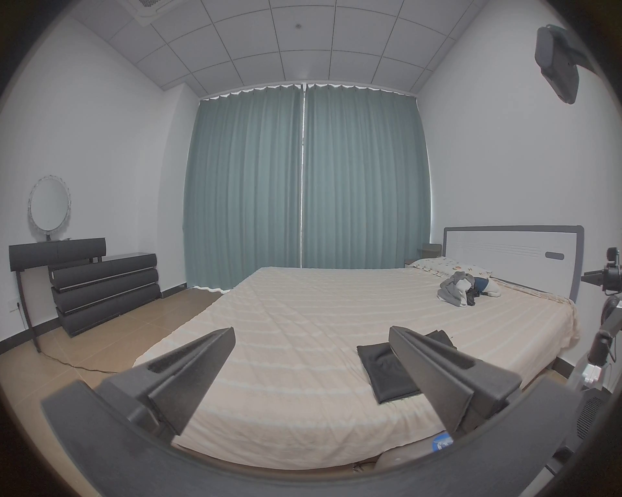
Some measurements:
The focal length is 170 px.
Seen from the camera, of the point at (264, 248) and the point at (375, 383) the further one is the point at (264, 248).
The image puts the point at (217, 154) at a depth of one hundred ninety-two centimetres.
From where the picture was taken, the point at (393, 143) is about one hundred eighty-five centimetres away.
